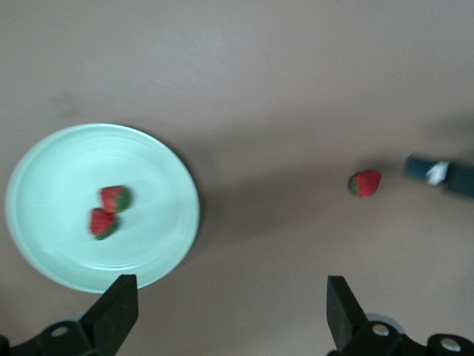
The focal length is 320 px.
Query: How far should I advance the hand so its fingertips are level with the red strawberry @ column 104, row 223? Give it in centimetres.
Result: Something like 19.2 centimetres.
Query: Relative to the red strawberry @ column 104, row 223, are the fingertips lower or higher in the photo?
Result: The fingertips are lower in the photo.
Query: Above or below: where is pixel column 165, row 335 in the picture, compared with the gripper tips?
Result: Pixel column 165, row 335 appears below the gripper tips in the picture.
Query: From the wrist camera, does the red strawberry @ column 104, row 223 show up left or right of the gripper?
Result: Pretty sure it's left.
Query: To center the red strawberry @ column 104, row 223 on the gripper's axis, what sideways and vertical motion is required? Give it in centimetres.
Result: The gripper should go 15.7 centimetres left and 2.5 centimetres down.
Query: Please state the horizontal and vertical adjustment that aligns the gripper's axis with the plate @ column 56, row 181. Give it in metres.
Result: The in-plane displacement from the gripper axis to the plate @ column 56, row 181 amounts to 0.211 metres left and 0.022 metres up.
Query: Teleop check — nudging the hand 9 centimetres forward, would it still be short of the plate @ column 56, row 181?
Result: yes
